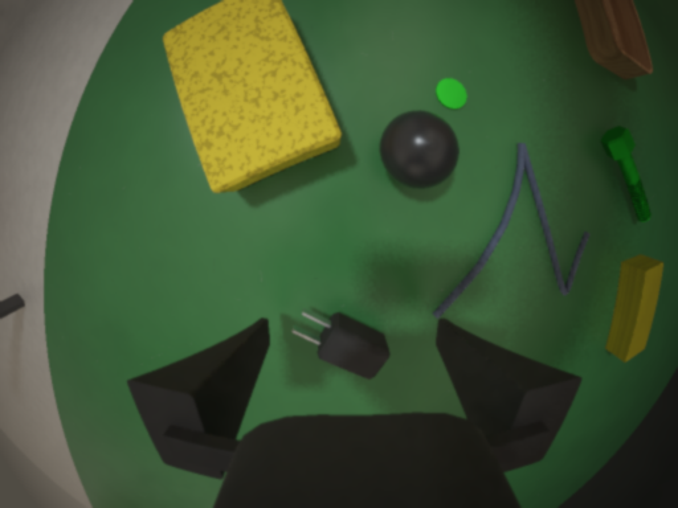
what is distance of the coin seen at column 450, row 93 to the camera
Use a full sentence.
The coin seen at column 450, row 93 appears at a camera distance of 14.0 centimeters.
Please compute the straight-line distance between the plug seen at column 348, row 344 and the coin seen at column 450, row 93. Use a full sentence.
The distance separating the plug seen at column 348, row 344 and the coin seen at column 450, row 93 is roughly 15.4 centimeters.
Can you see whether the plug seen at column 348, row 344 or the ball seen at column 419, row 150 is farther from the camera? Use a full sentence.
Of the plug seen at column 348, row 344 and the ball seen at column 419, row 150, the one farther from the camera is the plug.
Can you tell how far pixel column 450, row 195 is from the camera? Use a full sentence.
From where the picture was taken, pixel column 450, row 195 is about 15.6 centimeters away.
What is the distance between the camera and the sponge seen at column 249, row 93? Use a full sentence.
The sponge seen at column 249, row 93 lies at roughly 11.1 centimeters from the camera.
How far does the bolt seen at column 621, row 151 lie from the point of view of this shot? Use a full sentence.
The z-distance from the camera to the bolt seen at column 621, row 151 is 12.8 centimeters.
does pixel column 448, row 208 sit further than 30 centimeters away from the lens
Yes or no?
No.
Please verify whether the lens is less than 8.8 centimeters from pixel column 346, row 45. Yes or no?
No.
